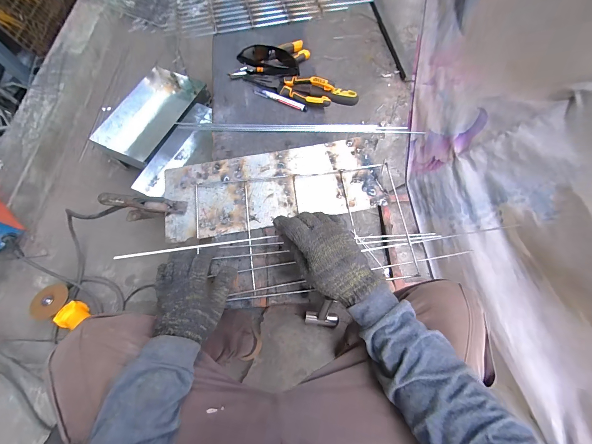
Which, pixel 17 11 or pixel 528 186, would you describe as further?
pixel 17 11

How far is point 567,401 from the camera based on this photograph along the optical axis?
1.644ft

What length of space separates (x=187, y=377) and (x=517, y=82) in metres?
0.979

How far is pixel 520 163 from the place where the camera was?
2.045 feet

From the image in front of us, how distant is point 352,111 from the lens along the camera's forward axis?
111.4 centimetres

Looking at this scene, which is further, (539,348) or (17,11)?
(17,11)

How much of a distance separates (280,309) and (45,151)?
1020 mm

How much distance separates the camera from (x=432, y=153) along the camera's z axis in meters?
0.804

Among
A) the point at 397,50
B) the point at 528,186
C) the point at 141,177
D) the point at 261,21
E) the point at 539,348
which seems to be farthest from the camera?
the point at 397,50

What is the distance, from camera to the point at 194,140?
0.948 meters

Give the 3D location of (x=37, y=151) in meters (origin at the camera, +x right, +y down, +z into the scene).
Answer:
(-0.916, -0.251, 0.948)

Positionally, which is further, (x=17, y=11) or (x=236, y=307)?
(x=17, y=11)

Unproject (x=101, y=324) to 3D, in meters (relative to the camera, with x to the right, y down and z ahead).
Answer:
(-0.280, 0.148, 0.385)

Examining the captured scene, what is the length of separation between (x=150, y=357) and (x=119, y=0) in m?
1.665

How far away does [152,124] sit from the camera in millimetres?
1008

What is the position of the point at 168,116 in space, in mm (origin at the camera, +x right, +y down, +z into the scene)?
(-482, -398, 1014)

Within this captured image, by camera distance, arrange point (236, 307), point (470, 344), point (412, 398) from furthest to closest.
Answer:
point (236, 307)
point (470, 344)
point (412, 398)

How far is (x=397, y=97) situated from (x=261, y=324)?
104.3 cm

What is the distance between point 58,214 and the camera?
3.089 feet

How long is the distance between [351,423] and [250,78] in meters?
0.672

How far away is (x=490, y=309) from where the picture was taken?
616 millimetres

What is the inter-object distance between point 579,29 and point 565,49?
0.038 meters

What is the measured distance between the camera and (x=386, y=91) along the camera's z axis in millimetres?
1153
